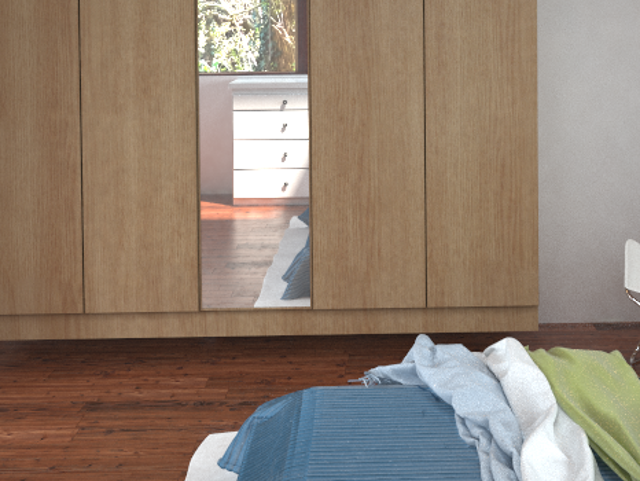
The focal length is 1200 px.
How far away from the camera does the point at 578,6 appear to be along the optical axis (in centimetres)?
508

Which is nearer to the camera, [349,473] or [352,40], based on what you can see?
[349,473]

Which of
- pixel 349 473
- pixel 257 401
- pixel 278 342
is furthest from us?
pixel 278 342

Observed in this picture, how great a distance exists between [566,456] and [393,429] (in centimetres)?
52

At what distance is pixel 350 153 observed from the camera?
4.64 metres

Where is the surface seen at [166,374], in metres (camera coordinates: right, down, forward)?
(-0.58, 0.50, 4.78)

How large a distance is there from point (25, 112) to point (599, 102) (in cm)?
240

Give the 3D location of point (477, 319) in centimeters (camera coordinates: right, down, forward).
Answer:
(62, 30, 477)

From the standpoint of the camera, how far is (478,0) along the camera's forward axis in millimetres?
4509

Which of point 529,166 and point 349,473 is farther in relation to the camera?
point 529,166

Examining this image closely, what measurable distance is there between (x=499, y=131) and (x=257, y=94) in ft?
3.10

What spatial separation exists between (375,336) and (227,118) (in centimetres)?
120

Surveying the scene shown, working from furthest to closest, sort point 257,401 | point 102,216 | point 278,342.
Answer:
1. point 278,342
2. point 102,216
3. point 257,401

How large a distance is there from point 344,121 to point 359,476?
1.99m

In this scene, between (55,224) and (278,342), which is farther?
(278,342)

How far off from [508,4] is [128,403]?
2.02 metres

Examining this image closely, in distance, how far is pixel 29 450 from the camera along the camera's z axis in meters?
4.03

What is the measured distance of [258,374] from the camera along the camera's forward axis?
4739 mm

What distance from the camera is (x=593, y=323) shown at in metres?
5.31

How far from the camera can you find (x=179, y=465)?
3856mm

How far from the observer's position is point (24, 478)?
3792 millimetres

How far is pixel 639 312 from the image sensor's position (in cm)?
532

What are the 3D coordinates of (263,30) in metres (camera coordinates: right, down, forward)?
(-0.22, -0.80, 4.58)
